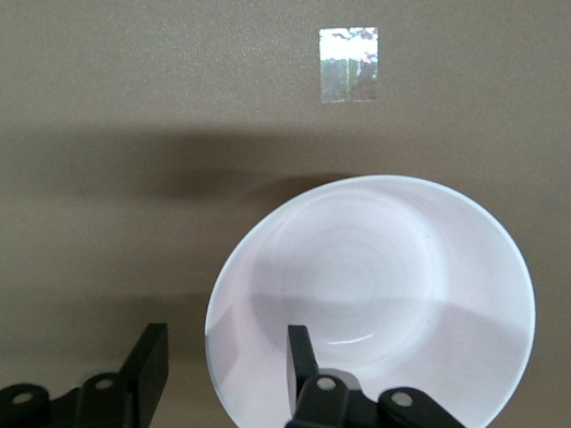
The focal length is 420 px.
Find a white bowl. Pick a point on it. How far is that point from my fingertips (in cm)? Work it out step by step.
Where the fingertips would meet: pixel (226, 347), depth: about 16.4 cm
White bowl: pixel (408, 285), depth: about 19.4 cm
Forward = object depth - fingertip depth = 19.4 - 16.4 = 3.0 cm
Right of the fingertips: about 8.2 cm
Down from the fingertips: about -1.7 cm
Distance = sqrt(forward^2 + right^2 + down^2) = sqrt(3.0^2 + 8.2^2 + (-1.7)^2) = 8.9 cm
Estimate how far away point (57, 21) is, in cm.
17.0
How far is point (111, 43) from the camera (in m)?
0.172
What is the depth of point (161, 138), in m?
0.181
